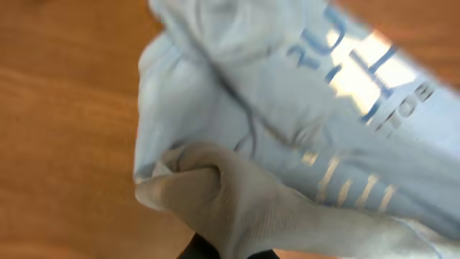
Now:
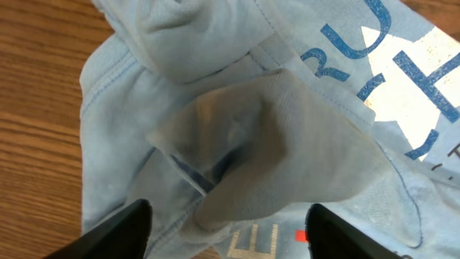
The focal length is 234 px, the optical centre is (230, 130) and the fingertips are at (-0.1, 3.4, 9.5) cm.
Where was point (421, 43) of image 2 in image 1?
[366, 42]
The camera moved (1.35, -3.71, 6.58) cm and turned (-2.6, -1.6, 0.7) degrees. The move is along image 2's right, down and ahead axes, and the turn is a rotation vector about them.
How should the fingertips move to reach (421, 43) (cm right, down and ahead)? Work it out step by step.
Same point in image 1: (366, 42)
Lens distortion: small
Corrected for the turn = (366, 42) rotated by (2.6, 1.6, -0.7) degrees = (376, 26)
Parallax in x = 376 - 421 = -45 px
Pixels from centre = 376 - 230 = 146 px
Depth = (focal length * move right - pixels from centre * move ahead) / parallax = (234 * 1.35 - 146 * 6.58) / (-45) = (315.9 - 960.68) / (-45) = -644.78 / (-45) = 14.3 cm
Right of the camera = (x - centre x) * depth / focal length = (421 - 230) * 14.3 / 234 = 11.7 cm
Down from the camera = (y - centre y) * depth / focal length = (43 - 130) * 14.3 / 234 = -5.3 cm
From the fingertips = (right, down, depth) - fingertips = (11.7, -5.3, 14.3) - (-0.1, 3.4, 9.5) = (11.8, -8.7, 4.8) cm
Would the fingertips close on that exact spot? no
